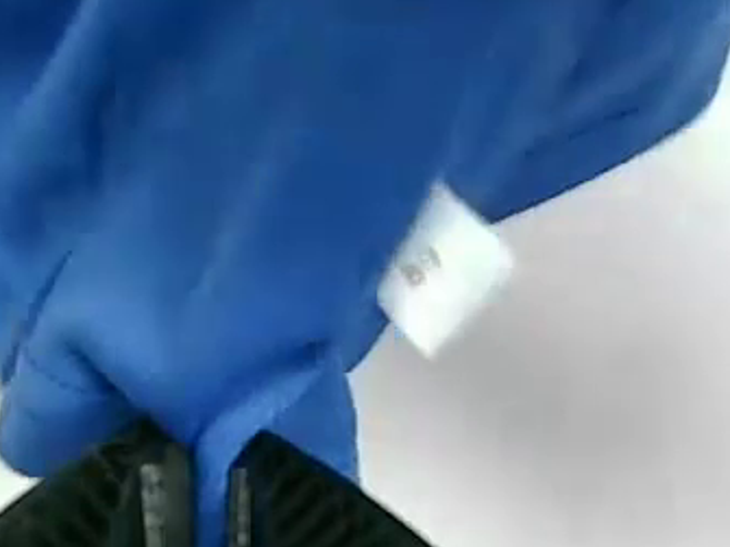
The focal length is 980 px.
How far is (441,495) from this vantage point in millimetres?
206

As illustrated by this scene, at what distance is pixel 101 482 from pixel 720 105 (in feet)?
0.455

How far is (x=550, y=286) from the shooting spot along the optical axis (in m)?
0.201

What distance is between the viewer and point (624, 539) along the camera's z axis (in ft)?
0.672

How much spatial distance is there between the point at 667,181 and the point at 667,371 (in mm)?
37

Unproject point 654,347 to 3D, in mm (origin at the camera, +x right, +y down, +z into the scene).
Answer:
(56, 15, 201)

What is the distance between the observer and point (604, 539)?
0.205m

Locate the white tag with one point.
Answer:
(449, 271)

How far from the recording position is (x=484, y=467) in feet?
0.673

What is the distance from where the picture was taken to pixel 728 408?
20.1 cm

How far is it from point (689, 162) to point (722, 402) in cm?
4.7

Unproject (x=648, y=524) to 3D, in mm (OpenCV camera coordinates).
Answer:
(56, 50, 204)

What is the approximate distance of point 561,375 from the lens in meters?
0.202

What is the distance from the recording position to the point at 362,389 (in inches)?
8.08
